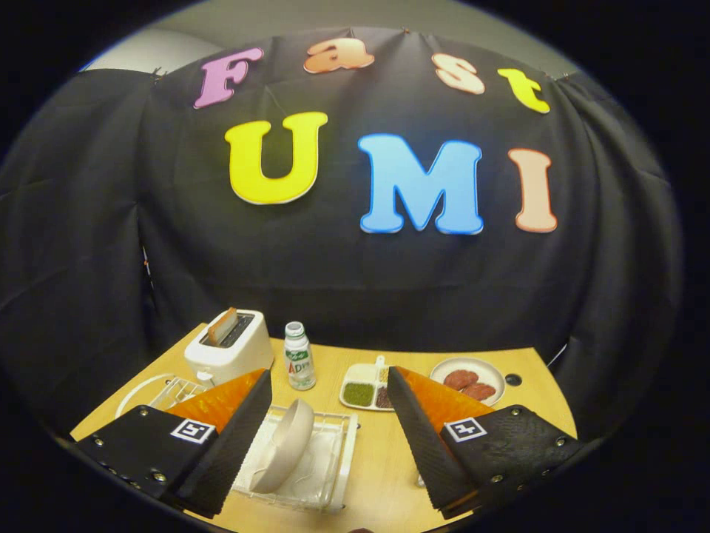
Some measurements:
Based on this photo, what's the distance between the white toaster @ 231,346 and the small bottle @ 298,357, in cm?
I'd say 14.0 centimetres.
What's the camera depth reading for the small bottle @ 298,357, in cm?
That's 44.8 centimetres.
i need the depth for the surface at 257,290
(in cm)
70.3 centimetres from the camera.
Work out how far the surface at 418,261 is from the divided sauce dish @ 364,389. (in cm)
Close to 40.2 centimetres.
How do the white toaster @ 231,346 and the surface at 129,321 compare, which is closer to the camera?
Looks like the white toaster @ 231,346.
